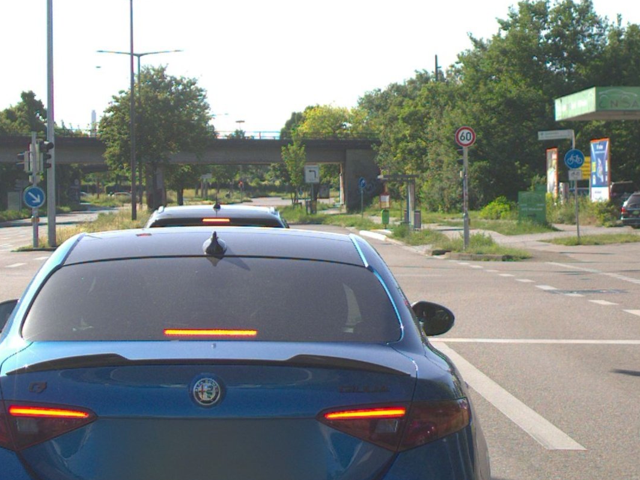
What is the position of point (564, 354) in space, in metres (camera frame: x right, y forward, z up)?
(2.46, 20.78, -1.14)

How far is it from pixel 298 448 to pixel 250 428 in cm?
16

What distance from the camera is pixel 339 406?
6.15m

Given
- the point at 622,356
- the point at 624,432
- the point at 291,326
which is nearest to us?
the point at 291,326

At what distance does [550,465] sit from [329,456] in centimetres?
608

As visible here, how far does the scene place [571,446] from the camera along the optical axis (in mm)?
13039

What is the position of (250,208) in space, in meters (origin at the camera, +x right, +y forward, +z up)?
(-0.60, 17.84, 0.27)

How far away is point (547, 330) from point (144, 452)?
61.6ft

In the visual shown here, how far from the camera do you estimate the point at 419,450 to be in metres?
6.21

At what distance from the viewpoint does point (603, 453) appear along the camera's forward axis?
12.8 meters

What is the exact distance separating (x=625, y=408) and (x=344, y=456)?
980 centimetres

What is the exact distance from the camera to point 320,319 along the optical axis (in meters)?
6.56

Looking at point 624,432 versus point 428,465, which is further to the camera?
point 624,432

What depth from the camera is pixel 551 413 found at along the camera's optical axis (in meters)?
15.2

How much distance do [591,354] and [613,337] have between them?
8.72ft

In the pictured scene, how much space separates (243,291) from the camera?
6.80 m

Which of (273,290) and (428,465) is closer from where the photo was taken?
(428,465)

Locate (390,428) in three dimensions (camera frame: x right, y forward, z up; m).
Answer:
(0.21, 6.22, -0.56)

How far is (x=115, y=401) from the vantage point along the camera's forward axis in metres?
6.11

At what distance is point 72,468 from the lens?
20.2 feet

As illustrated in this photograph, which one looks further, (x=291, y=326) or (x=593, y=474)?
(x=593, y=474)

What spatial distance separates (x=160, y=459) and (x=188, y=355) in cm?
40

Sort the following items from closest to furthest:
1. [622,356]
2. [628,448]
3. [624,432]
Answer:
1. [628,448]
2. [624,432]
3. [622,356]
